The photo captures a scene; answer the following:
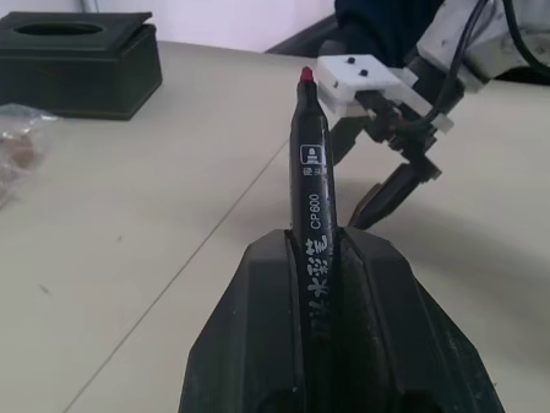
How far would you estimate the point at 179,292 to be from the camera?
345mm

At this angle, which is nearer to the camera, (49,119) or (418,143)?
(418,143)

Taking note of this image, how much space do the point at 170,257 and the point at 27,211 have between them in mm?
161

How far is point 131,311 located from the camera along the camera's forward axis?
0.331 metres

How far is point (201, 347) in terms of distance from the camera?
0.067 metres

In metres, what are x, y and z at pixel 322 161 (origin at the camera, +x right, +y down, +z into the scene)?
(0.010, -0.009, 0.101)

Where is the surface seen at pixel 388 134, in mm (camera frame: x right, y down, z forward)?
(75, -48, 320)

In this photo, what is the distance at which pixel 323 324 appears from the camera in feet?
0.264

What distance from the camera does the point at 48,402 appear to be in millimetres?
276

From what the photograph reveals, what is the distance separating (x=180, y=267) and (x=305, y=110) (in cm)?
27.3

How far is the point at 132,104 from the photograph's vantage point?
58.1 cm

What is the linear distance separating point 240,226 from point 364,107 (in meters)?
0.149

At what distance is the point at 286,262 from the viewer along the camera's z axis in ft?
0.254

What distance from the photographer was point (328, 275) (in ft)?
0.282

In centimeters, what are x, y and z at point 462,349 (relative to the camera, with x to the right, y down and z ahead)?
(2.5, 1.9, 6.4)

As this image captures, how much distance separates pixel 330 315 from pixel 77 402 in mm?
249

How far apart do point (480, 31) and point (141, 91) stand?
16.57 inches

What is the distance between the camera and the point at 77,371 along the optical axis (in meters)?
0.292

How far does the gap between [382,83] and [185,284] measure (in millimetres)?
195
